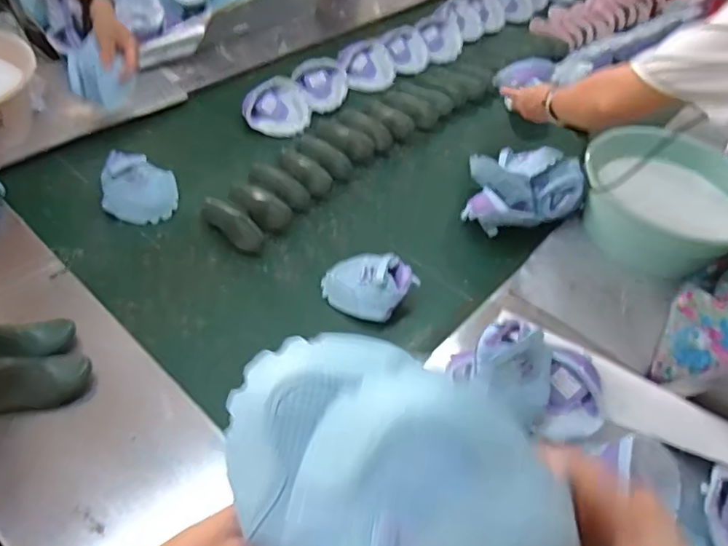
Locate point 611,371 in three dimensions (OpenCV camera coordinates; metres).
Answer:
(0.342, 0.136, 0.792)

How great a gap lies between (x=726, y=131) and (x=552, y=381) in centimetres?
90.1

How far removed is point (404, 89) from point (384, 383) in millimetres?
1164

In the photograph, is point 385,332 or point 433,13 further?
point 433,13

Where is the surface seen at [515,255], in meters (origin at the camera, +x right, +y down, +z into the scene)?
(0.275, -0.033, 1.034)

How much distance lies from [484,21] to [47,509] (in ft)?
5.14

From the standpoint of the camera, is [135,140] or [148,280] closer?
[148,280]

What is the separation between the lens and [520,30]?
5.330ft

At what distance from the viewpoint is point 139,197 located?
38.46 inches

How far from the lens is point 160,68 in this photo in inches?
47.81

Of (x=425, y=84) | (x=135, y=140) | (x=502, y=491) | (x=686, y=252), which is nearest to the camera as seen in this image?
(x=502, y=491)

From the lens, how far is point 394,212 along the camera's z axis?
1.08 meters

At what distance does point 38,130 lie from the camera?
1.07m

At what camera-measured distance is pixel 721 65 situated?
0.71 m

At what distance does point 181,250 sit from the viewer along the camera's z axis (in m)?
0.95

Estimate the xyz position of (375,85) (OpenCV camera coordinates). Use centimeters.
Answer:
(2.6, -45.2, 136.3)

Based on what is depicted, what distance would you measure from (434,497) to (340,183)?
910mm

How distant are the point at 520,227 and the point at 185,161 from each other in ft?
2.19

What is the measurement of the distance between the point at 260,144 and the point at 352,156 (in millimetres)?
208

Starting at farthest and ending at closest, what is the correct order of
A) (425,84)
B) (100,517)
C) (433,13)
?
(433,13)
(425,84)
(100,517)

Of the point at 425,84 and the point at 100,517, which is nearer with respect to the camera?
the point at 100,517

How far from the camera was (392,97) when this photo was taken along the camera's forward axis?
4.152 ft

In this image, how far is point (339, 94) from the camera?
126.3 centimetres
